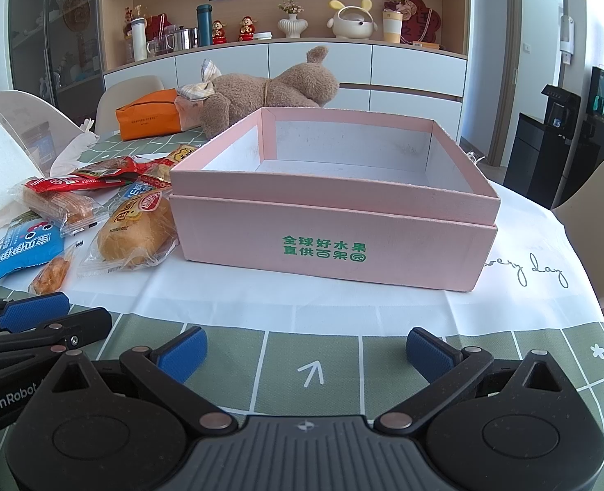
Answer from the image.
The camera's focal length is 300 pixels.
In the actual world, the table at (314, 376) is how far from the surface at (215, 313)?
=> 7.0 cm
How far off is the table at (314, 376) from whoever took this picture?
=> 13.8 cm
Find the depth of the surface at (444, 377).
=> 6.9 cm
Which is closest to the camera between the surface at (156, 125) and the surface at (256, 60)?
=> the surface at (156, 125)
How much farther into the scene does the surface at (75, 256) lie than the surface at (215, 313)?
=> 4.5 cm
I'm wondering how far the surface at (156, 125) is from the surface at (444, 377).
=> 57.5 cm
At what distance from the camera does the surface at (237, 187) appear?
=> 16.7 cm
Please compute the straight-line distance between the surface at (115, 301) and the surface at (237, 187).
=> 11.3 cm
